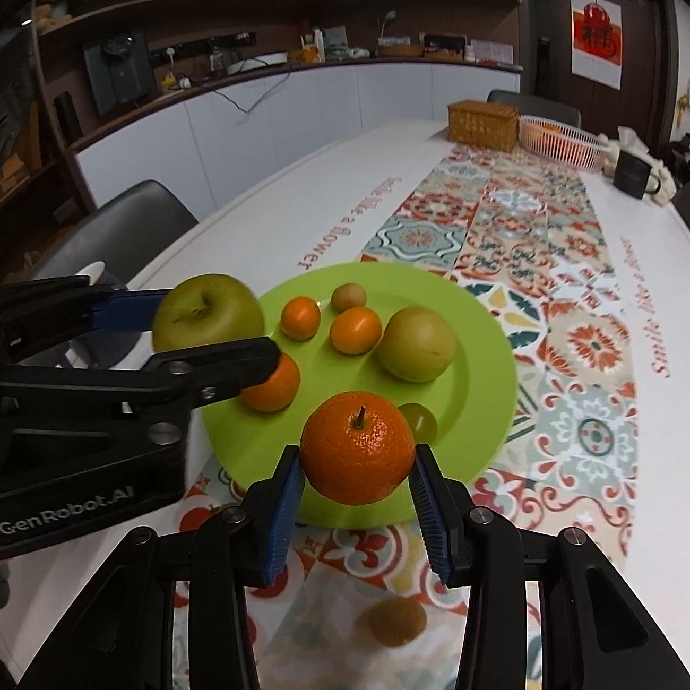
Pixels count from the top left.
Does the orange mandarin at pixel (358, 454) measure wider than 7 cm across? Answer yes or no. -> no
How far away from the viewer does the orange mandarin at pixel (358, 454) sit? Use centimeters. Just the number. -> 9.7
